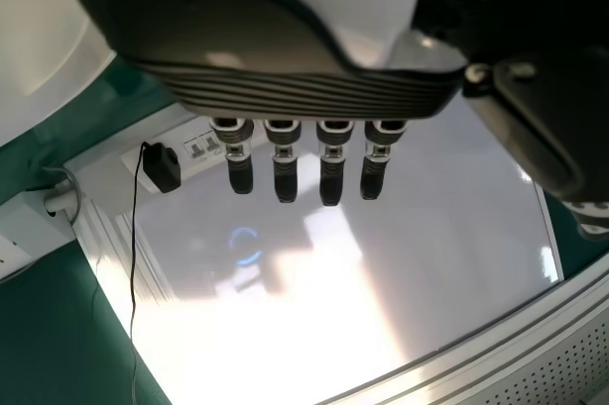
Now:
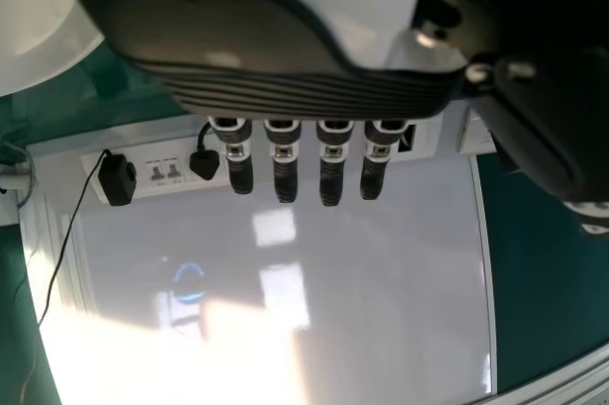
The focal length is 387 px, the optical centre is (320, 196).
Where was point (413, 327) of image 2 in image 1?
[471, 233]
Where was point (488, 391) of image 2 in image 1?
[554, 280]
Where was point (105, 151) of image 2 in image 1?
[143, 144]
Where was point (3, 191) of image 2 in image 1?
[52, 214]
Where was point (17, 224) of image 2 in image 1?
[74, 239]
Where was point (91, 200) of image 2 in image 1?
[140, 194]
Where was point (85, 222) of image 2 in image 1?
[140, 217]
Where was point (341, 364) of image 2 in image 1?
[413, 283]
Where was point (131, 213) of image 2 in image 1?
[181, 195]
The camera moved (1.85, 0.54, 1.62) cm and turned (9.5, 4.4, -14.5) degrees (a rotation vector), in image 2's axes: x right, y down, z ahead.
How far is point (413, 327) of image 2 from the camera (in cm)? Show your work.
In image 1: (471, 233)
Lens distortion: too large to triangulate
Depth by eye ≈ 55.9 cm
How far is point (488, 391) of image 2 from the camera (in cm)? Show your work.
In image 1: (554, 280)
Lens distortion: too large to triangulate
Depth by eye ≈ 58.8 cm
